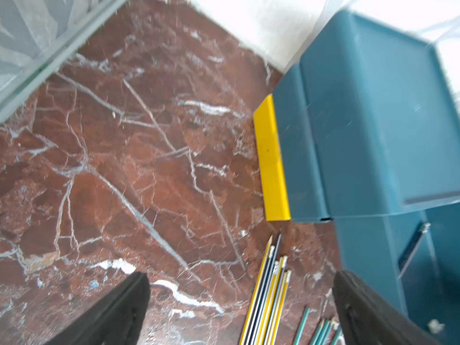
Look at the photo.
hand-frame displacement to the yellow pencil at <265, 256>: 4 cm right, 19 cm down, 18 cm forward
